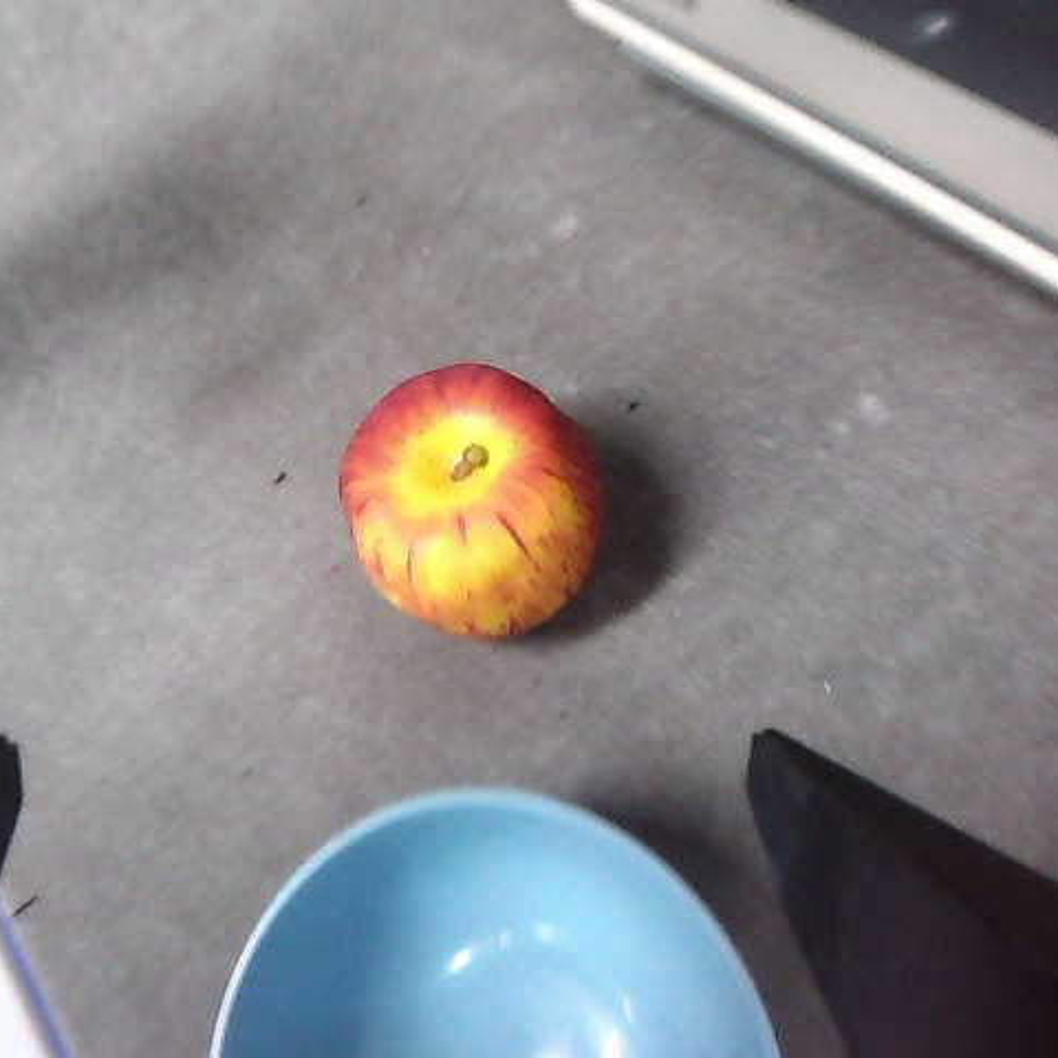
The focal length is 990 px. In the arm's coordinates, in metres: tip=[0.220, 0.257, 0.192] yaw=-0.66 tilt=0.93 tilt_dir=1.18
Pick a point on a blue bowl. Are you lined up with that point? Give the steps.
Blue bowl: pixel (497, 937)
Going straight down, the gripper lands at: (587, 933)
Gap right in the image: about -0.024 m
Gap up in the image: about 0.000 m
Image right, in the arm's axes = (cos(yaw), sin(yaw)) = (cos(-0.66), sin(-0.66)) = (0.790, -0.613)
Image up, in the arm's axes = (-sin(yaw), cos(yaw)) = (0.613, 0.790)
Move = gap right * image right + gap up * image up = -0.024 * (0.790, -0.613) + 0.000 * (0.613, 0.790) = (-0.019, 0.015) m
Target = tip + move = (0.220, 0.257) + (-0.019, 0.015) = (0.201, 0.272) m
Length of the move = sqrt((-0.019)^2 + 0.015^2) = 0.024 m
Lined up (within 0.02 m)? 0.024 >= 0.02, so no
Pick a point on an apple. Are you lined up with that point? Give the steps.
Apple: pixel (470, 501)
Going straight down, the gripper lands at: (587, 933)
Gap right in the image: about -0.011 m
Gap up in the image: about 0.096 m
Image right, in the arm's axes = (cos(yaw), sin(yaw)) = (cos(-0.66), sin(-0.66)) = (0.790, -0.613)
Image up, in the arm's axes = (-sin(yaw), cos(yaw)) = (0.613, 0.790)
Move = gap right * image right + gap up * image up = -0.011 * (0.790, -0.613) + 0.096 * (0.613, 0.790) = (0.050, 0.083) m
Target = tip + move = (0.220, 0.257) + (0.050, 0.083) = (0.270, 0.340) m
Length of the move = sqrt(0.050^2 + 0.083^2) = 0.097 m
Lined up (within 0.02 m)? 0.097 >= 0.02, so no
